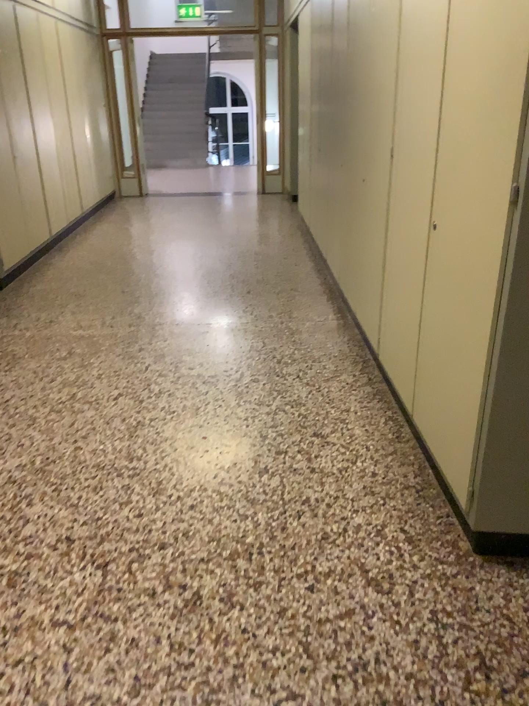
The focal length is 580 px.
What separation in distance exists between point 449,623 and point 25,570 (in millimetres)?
1324

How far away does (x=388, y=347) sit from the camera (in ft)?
9.39

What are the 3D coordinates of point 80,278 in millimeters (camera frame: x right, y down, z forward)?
(-1556, -565, 4957)

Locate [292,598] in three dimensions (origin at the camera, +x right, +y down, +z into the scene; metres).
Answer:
(0.09, 0.76, 1.77)

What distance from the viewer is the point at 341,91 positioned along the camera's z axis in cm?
383

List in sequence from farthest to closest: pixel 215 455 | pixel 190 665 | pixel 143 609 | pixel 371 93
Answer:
1. pixel 371 93
2. pixel 215 455
3. pixel 143 609
4. pixel 190 665

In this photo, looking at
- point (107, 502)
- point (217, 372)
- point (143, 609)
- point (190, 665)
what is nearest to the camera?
point (190, 665)

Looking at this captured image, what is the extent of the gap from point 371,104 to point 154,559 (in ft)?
7.80

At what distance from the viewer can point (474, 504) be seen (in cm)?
185

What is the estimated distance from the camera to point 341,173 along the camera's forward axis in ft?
12.9

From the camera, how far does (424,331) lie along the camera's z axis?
2.23 m

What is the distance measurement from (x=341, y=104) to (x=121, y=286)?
2181 millimetres

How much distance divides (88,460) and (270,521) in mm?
869

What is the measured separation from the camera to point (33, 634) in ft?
5.49

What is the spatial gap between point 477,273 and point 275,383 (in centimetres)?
157

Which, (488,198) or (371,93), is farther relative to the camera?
(371,93)

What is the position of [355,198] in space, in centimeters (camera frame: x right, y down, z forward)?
(55, -87, 349)

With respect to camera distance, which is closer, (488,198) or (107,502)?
(488,198)

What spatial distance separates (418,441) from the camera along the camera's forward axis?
249cm

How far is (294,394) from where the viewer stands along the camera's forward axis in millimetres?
2996

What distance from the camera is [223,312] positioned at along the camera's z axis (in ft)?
13.6

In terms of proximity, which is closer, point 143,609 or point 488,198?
point 488,198

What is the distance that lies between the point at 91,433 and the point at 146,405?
0.33 meters
